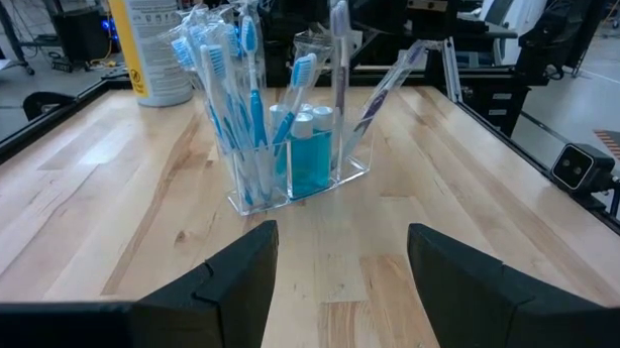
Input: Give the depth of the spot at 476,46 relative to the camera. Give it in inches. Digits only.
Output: 38.7
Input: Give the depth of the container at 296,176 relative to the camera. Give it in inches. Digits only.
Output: 14.8
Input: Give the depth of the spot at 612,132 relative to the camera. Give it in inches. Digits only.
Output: 86.5
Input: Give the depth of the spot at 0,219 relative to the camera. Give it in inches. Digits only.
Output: 14.1
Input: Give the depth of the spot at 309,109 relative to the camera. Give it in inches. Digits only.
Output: 13.8
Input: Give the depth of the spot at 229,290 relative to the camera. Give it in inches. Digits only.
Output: 2.5
